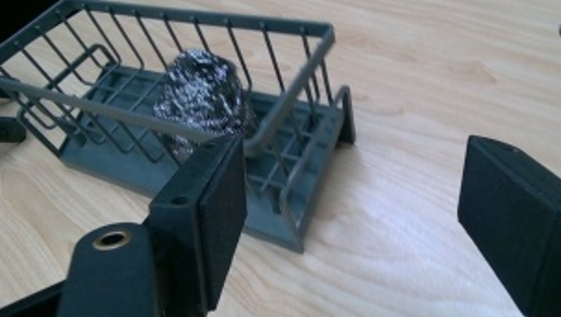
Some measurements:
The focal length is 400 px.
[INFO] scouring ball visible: Y
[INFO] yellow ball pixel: Not in frame
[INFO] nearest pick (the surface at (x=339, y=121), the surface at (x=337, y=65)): The surface at (x=339, y=121)
